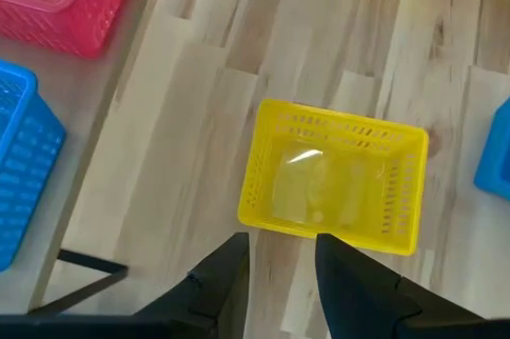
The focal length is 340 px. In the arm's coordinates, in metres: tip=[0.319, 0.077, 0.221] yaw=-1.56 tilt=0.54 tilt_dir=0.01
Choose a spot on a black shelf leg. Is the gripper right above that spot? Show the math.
Black shelf leg: pixel (89, 262)
Going straight down, the gripper lands at: (269, 255)
Error right in the picture ≈ -0.180 m
Error up in the picture ≈ -0.007 m
Picture right, in the arm's axes = (cos(yaw), sin(yaw)) = (cos(-1.56), sin(-1.56)) = (0.011, -1.000)
Picture up, in the arm's axes = (-sin(yaw), cos(yaw)) = (1.000, 0.011)
Move = error right * picture right + error up * picture up = -0.180 * (0.011, -1.000) + (-0.007) * (1.000, 0.011) = (-0.009, 0.180) m
New position = tip + move = (0.319, 0.077) + (-0.009, 0.180) = (0.310, 0.257) m
Length of the move = sqrt((-0.009)^2 + 0.180^2) = 0.180 m
Lined up (within 0.02 m)? 0.180 >= 0.02, so no
